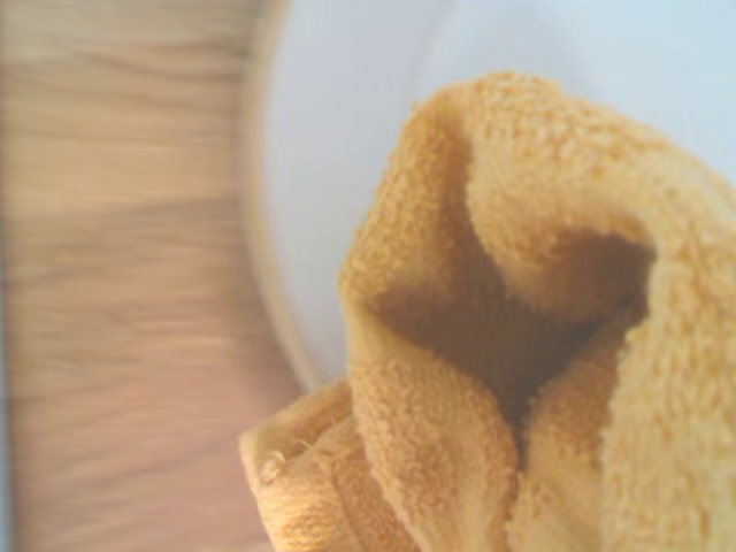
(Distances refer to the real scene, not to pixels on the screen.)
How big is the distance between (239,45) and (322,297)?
0.281 feet

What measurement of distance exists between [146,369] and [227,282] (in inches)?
1.37

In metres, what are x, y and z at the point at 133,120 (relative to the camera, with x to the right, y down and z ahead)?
(-0.076, -0.050, 0.216)

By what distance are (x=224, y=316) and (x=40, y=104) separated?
0.291ft

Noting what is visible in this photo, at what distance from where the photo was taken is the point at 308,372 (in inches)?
7.85

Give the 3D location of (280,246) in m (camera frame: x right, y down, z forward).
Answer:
(-0.029, -0.010, 0.202)

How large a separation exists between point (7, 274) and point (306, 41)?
11.4cm

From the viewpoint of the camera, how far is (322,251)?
201mm

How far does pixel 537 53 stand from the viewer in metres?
0.220

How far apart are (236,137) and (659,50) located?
137 millimetres

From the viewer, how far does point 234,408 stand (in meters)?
0.203

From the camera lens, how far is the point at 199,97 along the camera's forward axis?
21.7cm

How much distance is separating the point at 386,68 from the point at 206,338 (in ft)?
0.321

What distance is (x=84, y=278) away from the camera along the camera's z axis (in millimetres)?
210

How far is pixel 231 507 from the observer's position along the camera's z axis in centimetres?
19.8

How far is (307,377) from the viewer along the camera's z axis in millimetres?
200

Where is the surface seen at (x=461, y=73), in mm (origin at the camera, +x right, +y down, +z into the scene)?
(26, -64, 214)

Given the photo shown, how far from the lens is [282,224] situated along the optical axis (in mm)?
203
